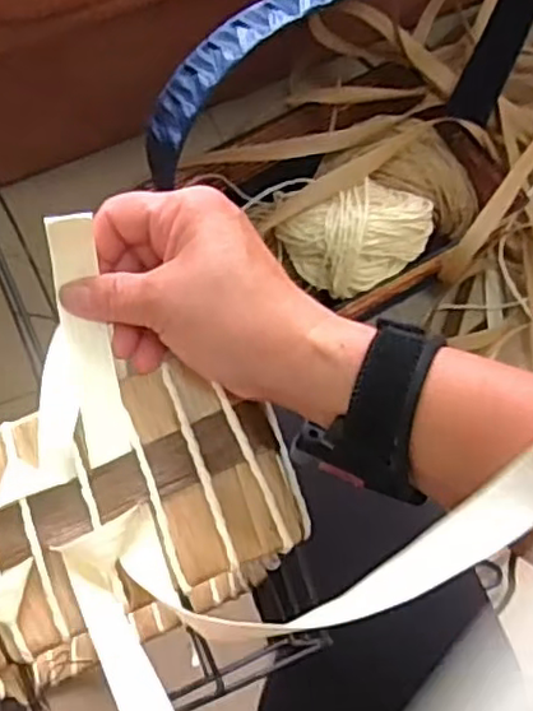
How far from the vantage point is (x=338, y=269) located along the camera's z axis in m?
0.884

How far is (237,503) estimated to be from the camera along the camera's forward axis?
0.360 meters

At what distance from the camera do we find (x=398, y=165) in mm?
969

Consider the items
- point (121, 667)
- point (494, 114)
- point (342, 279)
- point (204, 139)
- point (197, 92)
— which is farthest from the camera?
point (204, 139)

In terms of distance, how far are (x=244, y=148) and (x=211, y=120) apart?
0.441ft

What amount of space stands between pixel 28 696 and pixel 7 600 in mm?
47

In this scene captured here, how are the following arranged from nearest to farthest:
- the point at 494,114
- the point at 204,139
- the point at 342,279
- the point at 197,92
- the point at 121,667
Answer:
the point at 121,667 → the point at 197,92 → the point at 342,279 → the point at 494,114 → the point at 204,139

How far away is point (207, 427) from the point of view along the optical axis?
14.44 inches

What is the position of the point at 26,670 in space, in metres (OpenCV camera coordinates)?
(-0.108, 0.142, 0.338)

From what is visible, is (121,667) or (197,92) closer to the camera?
(121,667)

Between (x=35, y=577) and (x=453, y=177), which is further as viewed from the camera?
(x=453, y=177)

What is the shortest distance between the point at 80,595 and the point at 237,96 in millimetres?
919

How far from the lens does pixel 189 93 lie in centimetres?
68.0

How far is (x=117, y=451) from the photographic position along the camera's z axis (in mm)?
356

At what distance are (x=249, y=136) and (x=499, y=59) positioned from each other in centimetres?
30.5

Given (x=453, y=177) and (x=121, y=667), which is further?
(x=453, y=177)

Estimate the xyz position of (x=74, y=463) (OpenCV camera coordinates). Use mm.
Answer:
(-88, 49, 351)

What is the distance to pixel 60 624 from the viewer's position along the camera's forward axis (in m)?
0.334

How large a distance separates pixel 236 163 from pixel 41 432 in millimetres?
728

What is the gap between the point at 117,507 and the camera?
351 millimetres

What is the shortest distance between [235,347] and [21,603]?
0.484ft

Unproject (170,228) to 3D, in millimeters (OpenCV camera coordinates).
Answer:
(-42, -55, 346)

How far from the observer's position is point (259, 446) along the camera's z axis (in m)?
0.367
